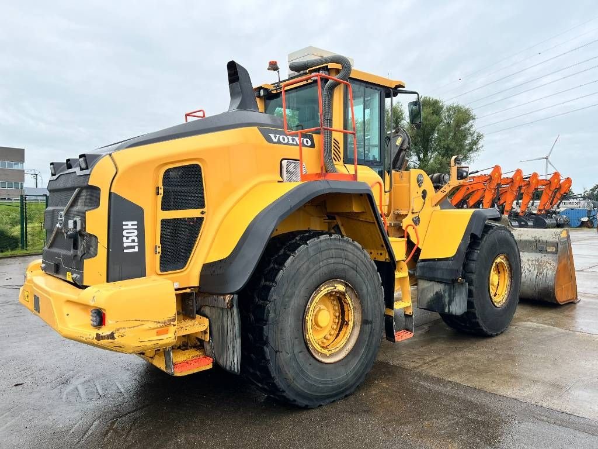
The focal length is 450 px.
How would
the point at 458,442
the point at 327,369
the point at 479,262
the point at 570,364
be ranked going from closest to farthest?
the point at 458,442 → the point at 327,369 → the point at 570,364 → the point at 479,262

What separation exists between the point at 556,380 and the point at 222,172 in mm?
3339

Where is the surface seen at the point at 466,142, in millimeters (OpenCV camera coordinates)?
(12283, -5981, 32719)

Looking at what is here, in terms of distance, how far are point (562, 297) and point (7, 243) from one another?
1609cm

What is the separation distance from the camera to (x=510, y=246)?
559 centimetres

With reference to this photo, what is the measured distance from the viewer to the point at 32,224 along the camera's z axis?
16.2 metres

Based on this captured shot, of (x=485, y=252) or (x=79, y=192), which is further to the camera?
(x=485, y=252)

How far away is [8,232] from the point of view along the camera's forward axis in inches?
602

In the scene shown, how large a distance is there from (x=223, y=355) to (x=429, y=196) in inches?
137

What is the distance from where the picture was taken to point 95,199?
2906 mm

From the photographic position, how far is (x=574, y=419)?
3.15m

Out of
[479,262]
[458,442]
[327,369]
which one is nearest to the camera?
[458,442]

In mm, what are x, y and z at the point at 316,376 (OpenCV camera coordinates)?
(132, 1127, 3303)

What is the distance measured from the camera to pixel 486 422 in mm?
3133

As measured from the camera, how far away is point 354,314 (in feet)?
12.0

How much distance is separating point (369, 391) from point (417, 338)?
1.77 meters

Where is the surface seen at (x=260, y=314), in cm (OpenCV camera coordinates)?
(-26, 62, 307)

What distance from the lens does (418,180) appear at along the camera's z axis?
5289mm

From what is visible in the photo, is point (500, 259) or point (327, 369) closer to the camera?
point (327, 369)

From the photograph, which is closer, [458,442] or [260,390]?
[458,442]

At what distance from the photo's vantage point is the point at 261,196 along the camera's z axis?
3.27 m

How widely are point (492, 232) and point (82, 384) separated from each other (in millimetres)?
4610

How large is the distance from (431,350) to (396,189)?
6.05ft
